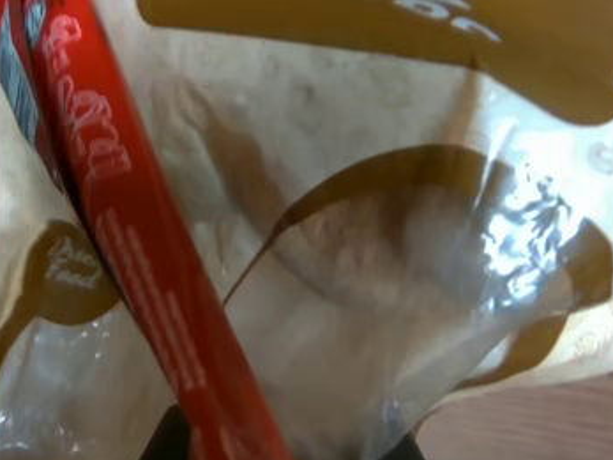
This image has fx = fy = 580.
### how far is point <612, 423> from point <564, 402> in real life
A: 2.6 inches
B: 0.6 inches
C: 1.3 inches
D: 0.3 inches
C: 1.3 inches

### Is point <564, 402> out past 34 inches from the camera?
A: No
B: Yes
A: No

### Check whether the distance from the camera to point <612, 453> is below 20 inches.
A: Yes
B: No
A: Yes

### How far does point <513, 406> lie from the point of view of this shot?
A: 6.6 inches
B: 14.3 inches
B: 14.3 inches

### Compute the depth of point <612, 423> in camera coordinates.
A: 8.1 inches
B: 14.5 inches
B: 14.5 inches

